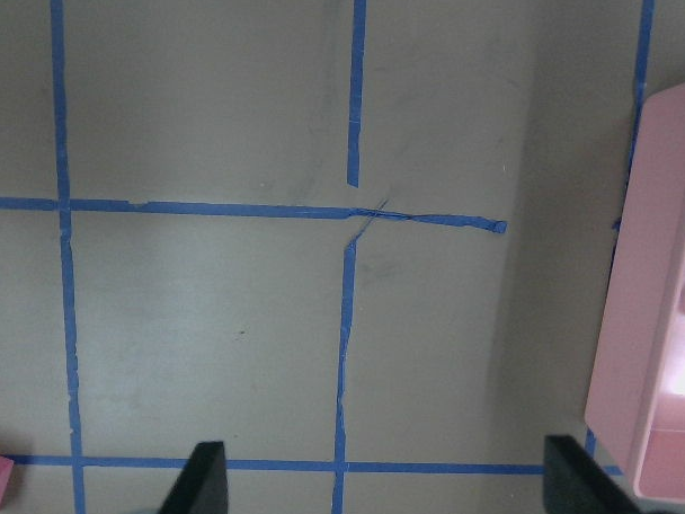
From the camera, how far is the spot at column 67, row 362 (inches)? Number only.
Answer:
18.2
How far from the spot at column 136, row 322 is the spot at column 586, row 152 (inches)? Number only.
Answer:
16.2
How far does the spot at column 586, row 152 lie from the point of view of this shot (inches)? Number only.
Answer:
17.4
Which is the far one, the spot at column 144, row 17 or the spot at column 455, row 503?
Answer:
spot at column 455, row 503
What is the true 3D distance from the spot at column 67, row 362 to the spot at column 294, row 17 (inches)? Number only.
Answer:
13.9
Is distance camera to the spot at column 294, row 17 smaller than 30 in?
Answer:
Yes.
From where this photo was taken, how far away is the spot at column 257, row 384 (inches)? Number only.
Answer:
18.5
